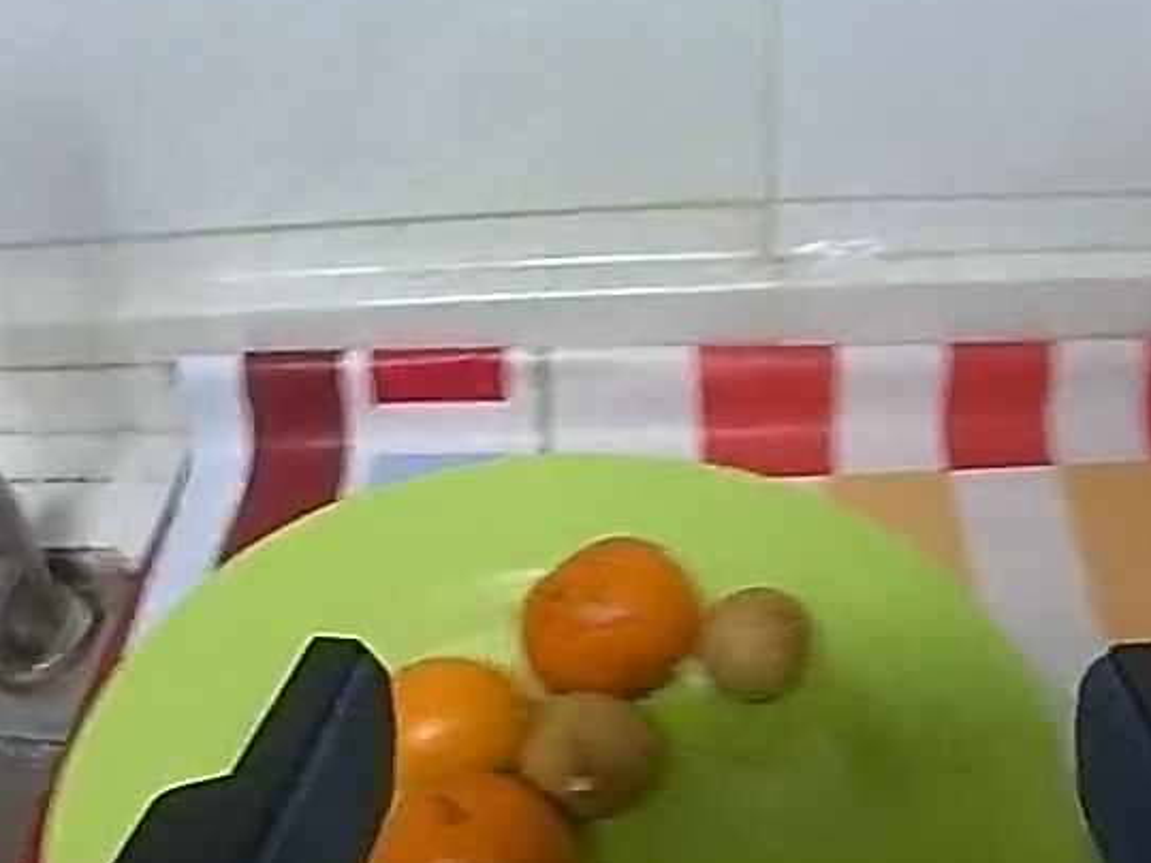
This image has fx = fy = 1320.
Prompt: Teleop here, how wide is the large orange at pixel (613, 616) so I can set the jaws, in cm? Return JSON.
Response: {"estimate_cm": 3.9}

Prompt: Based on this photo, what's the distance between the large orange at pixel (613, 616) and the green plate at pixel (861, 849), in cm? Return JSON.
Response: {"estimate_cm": 7.4}

